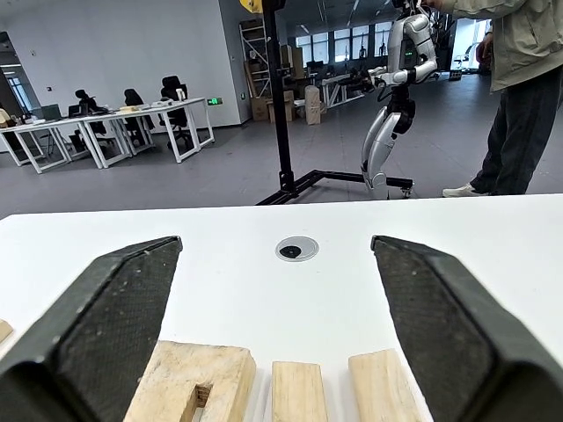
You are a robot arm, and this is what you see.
- how far away is the point at <522, 236> from the camera in this shot
- 324 mm
- The point at <461, 272> vs the point at <381, 147>: is the first one farther from the camera? True or false?
- false
- How far into the scene is the point at <532, 261>, counting from the camera?
- 287 mm
- Looking at this photo, what's the depth of the point at <223, 366>?
- 201 mm
